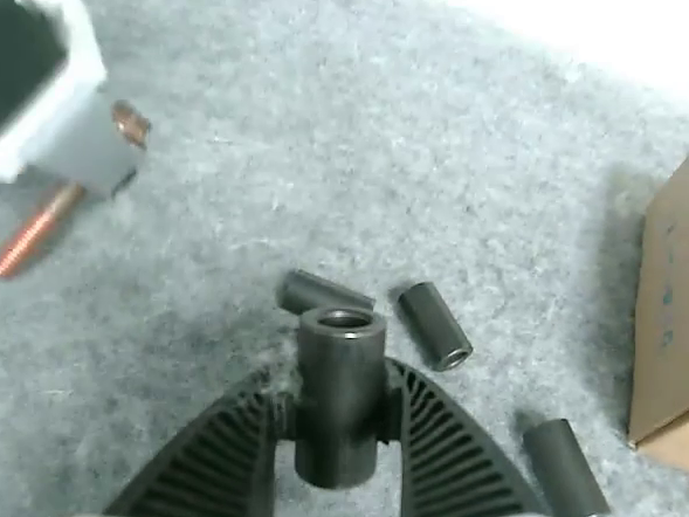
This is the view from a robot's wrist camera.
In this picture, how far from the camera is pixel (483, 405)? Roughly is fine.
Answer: 0.21 meters
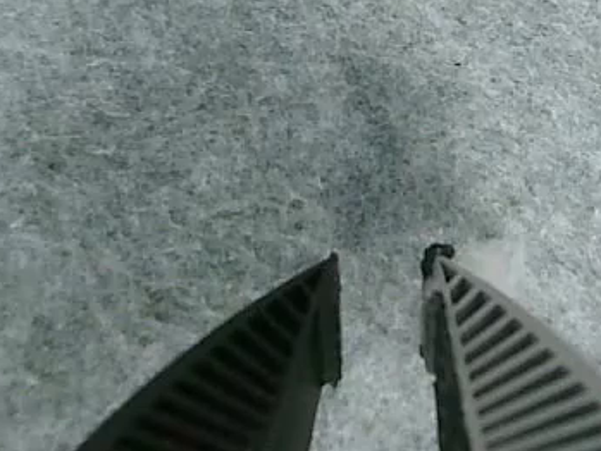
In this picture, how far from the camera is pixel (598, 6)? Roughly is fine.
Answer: 0.18 meters
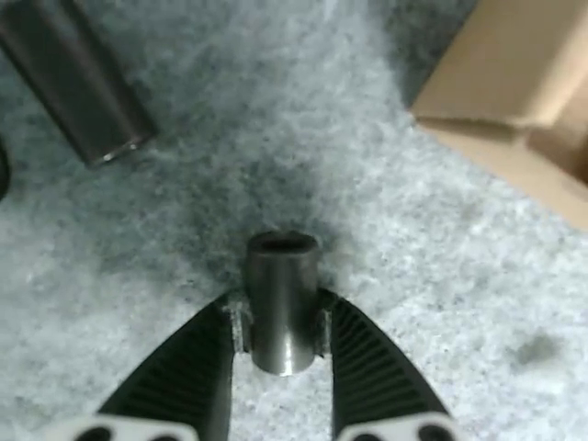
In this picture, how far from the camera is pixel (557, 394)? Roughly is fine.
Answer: 0.12 meters
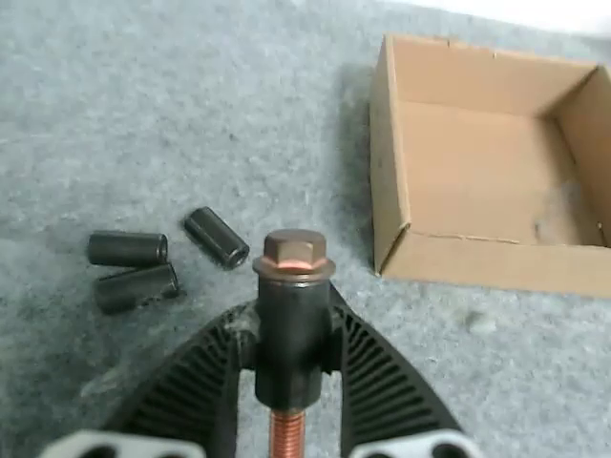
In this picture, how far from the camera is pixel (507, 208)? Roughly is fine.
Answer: 0.28 meters
